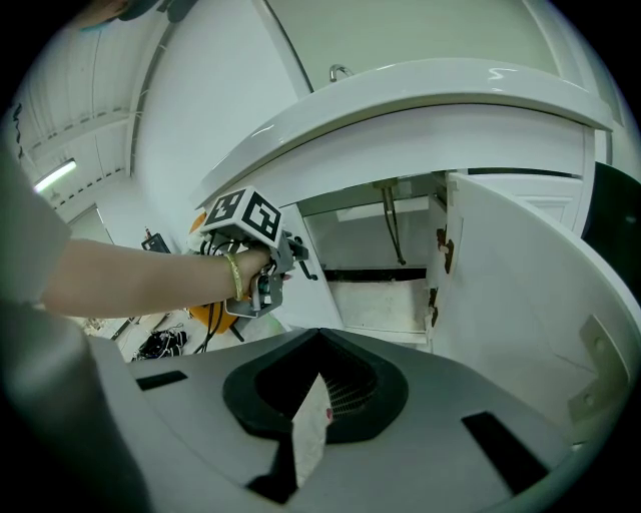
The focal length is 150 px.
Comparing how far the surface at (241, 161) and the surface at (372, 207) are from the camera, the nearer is the surface at (241, 161).
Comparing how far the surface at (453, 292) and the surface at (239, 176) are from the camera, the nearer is the surface at (453, 292).
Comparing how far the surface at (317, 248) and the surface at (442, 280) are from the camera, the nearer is the surface at (442, 280).
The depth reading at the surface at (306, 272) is 37.6 centimetres.
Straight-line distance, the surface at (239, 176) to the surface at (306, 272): 26.8 centimetres.
